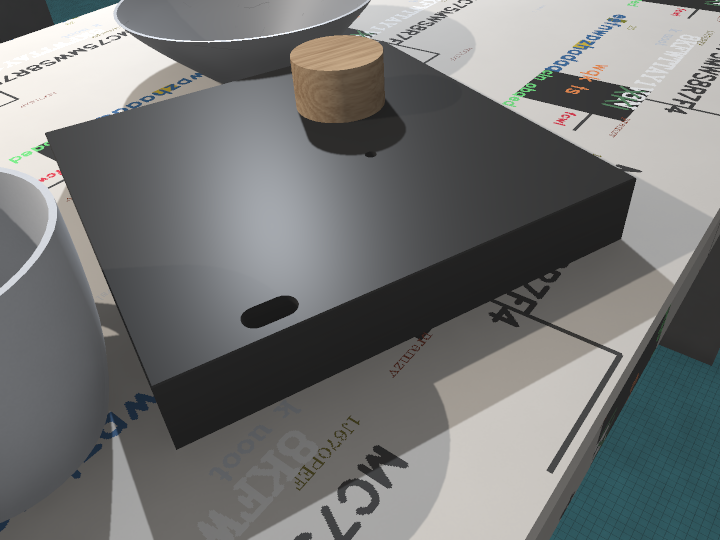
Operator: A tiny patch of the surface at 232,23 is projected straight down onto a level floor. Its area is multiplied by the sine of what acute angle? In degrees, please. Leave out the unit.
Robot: 49
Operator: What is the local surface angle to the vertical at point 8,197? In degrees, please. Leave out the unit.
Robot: 0
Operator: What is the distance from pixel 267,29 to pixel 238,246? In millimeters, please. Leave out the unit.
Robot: 296
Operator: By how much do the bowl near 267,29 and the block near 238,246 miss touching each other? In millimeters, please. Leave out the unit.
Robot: 14
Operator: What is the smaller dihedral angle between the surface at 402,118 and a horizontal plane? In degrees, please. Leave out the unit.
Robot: 0
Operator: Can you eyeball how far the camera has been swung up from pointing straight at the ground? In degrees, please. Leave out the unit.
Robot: 50
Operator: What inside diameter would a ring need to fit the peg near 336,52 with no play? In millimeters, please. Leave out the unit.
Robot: 44
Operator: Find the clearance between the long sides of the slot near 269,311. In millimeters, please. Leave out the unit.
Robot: 10
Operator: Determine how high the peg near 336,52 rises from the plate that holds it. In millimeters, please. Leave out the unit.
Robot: 26
